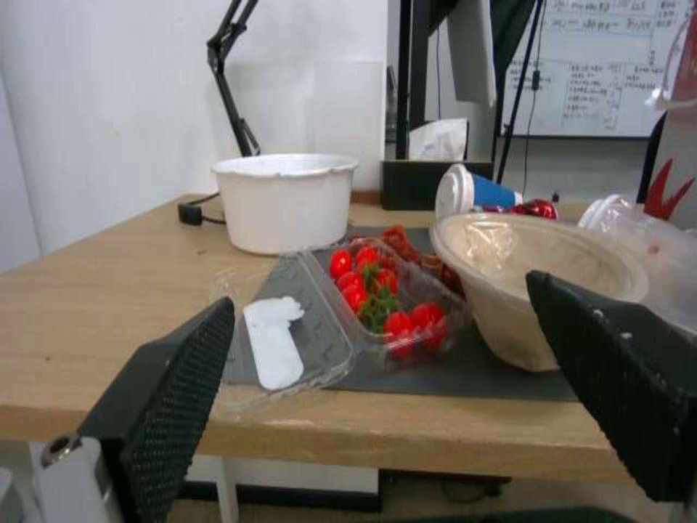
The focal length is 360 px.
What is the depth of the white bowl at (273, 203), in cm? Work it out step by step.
Real size: about 18.3 cm
Edges: (223, 205), (349, 201)
Size in the image = sqrt((349 - 223)^2 + (205 - 201)^2) = 126 px
Distance from the camera = focal length * real size / size in the image = 360 * 18.3 / 126 = 52.3 cm
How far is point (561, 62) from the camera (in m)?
2.43
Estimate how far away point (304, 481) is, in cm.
108.1
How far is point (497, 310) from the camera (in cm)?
25.2
